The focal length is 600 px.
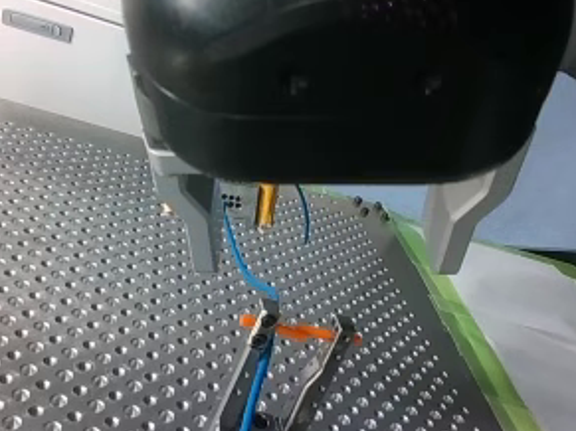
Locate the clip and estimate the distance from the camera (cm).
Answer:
(264,329), 17.1 cm

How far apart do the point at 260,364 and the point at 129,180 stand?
46.0 centimetres

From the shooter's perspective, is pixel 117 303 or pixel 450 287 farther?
pixel 450 287

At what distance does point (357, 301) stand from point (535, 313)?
25.7 centimetres

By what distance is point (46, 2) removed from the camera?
100.9 centimetres

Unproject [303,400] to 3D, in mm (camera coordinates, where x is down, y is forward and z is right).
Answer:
(58, 186, 5)

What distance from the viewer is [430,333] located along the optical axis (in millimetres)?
547

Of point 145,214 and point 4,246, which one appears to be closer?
point 4,246

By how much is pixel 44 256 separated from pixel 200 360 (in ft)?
0.476

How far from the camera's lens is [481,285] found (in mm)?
696

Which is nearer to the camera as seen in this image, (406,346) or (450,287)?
(406,346)

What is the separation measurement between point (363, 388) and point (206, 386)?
4.80 inches

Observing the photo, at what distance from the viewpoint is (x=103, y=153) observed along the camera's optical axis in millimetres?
643

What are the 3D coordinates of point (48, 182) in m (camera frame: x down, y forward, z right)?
(-0.029, 0.542, -0.216)

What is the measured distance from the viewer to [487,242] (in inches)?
34.51

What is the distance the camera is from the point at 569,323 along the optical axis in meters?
0.706

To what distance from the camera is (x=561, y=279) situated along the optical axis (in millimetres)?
822

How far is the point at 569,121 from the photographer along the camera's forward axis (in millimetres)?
1119
